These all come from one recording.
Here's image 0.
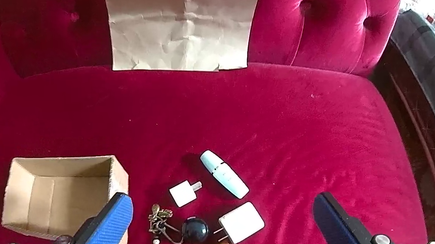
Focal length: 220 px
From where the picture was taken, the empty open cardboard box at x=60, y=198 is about 27.8 cm away.
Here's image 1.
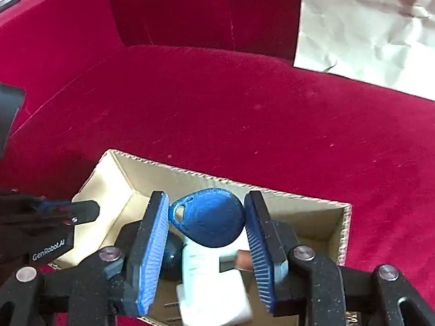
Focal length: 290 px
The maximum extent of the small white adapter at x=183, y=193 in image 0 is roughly 4.6 cm.
